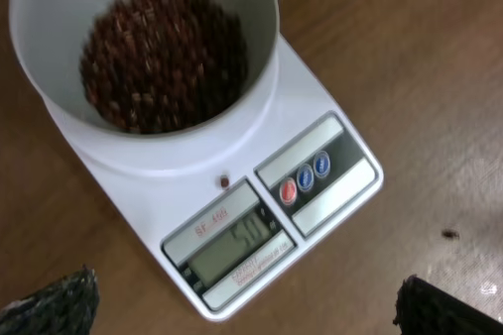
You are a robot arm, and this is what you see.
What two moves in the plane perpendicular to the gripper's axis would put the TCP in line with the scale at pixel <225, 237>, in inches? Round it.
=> 1 left / 2 down
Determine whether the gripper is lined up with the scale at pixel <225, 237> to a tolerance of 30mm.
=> No.
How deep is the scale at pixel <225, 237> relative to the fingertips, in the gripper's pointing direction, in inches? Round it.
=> 4
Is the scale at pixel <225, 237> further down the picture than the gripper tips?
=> No.
